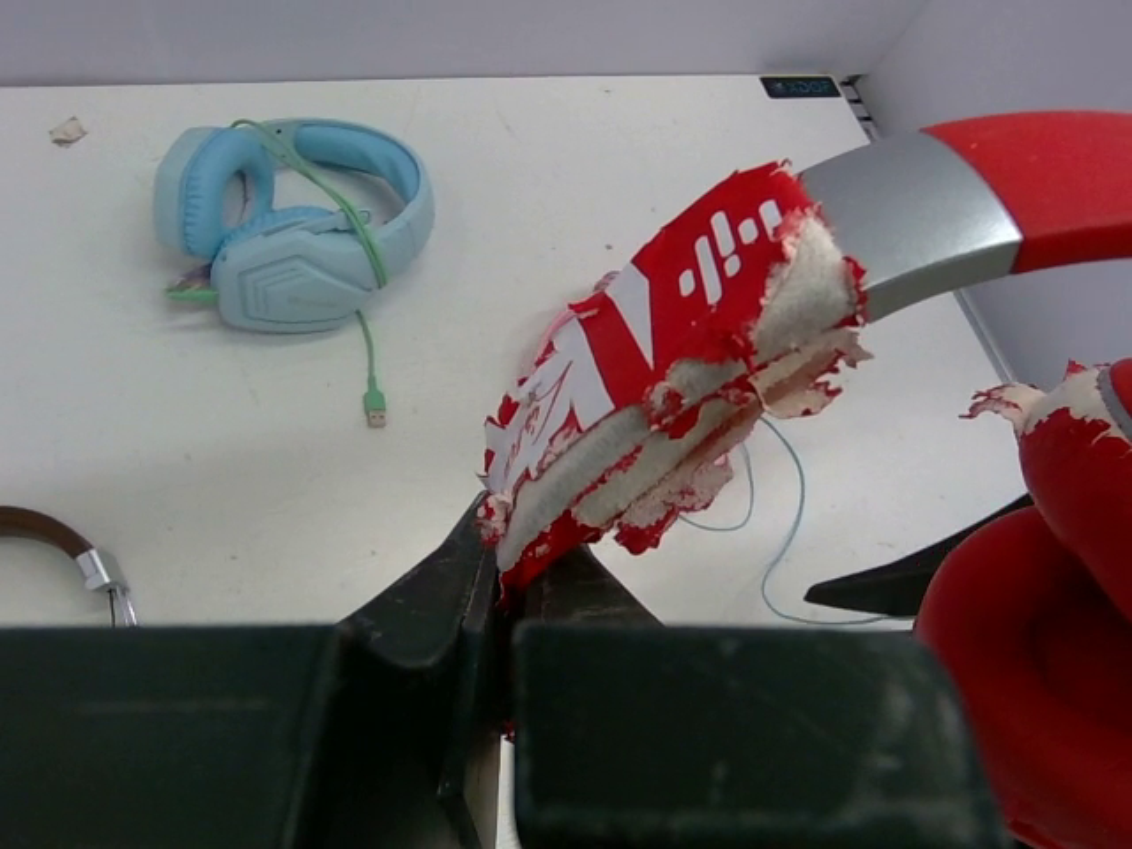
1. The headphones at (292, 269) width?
19.7 cm
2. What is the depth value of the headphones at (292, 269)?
49.0 cm
